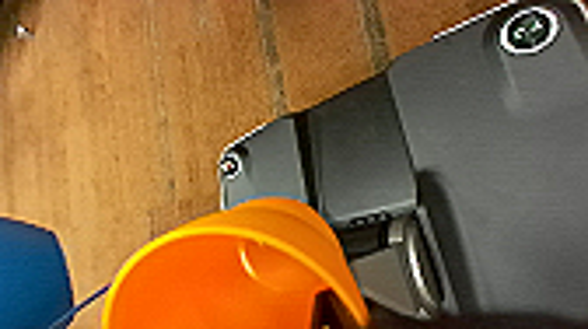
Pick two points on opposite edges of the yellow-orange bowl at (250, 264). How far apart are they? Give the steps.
Actual size ≈ 8.6 cm
Endpoints: (127, 264), (344, 264)
Apparent size = 344 − 127 = 217 px
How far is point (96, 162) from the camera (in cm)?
159.8
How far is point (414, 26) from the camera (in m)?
0.752
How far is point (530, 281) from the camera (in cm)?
36.1
